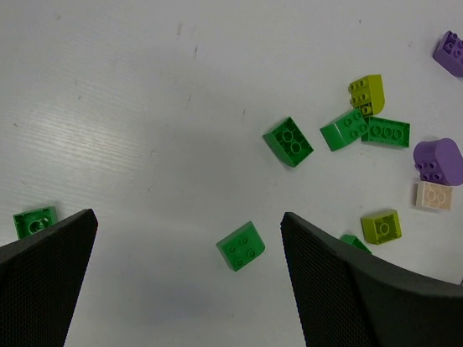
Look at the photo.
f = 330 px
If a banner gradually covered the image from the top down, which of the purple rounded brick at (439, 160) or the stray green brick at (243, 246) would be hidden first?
the purple rounded brick
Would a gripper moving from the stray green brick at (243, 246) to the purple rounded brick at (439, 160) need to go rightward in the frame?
yes
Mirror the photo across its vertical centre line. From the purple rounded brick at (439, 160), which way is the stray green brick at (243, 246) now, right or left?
right
